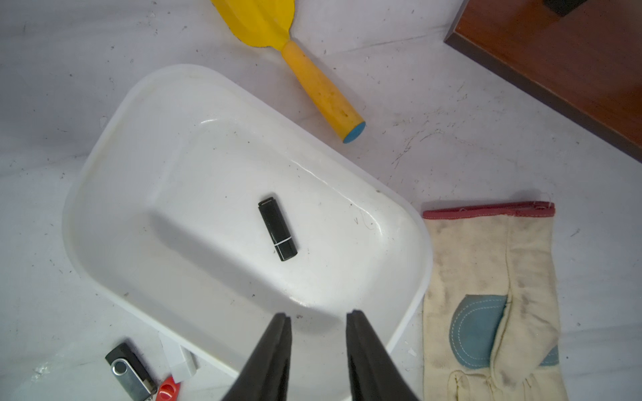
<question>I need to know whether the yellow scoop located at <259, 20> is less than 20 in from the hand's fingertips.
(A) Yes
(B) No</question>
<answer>A</answer>
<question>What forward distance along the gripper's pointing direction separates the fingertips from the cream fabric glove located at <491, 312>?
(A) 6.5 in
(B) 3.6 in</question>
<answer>B</answer>
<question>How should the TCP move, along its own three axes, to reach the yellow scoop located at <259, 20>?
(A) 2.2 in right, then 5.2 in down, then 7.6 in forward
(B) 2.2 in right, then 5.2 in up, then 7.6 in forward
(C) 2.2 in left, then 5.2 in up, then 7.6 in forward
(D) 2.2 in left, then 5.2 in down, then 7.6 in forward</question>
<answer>C</answer>
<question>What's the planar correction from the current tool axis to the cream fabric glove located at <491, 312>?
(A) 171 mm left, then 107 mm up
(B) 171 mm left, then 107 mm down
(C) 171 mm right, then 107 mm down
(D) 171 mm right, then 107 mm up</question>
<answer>C</answer>
